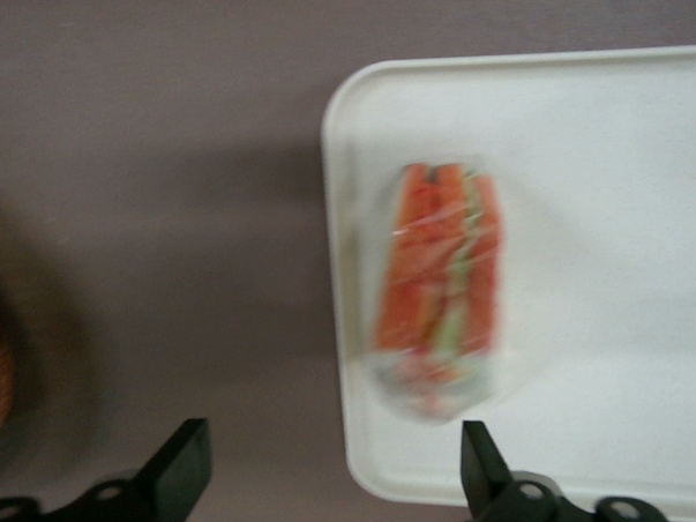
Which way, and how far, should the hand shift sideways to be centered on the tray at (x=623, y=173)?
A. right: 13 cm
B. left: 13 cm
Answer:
A. right: 13 cm
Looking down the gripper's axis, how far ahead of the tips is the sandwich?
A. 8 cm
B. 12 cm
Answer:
A. 8 cm
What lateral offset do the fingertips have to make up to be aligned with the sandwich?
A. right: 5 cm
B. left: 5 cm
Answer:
A. right: 5 cm
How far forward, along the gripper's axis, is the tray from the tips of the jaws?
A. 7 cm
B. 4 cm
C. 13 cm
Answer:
A. 7 cm
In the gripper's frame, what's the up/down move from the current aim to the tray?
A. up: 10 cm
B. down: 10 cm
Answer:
A. up: 10 cm
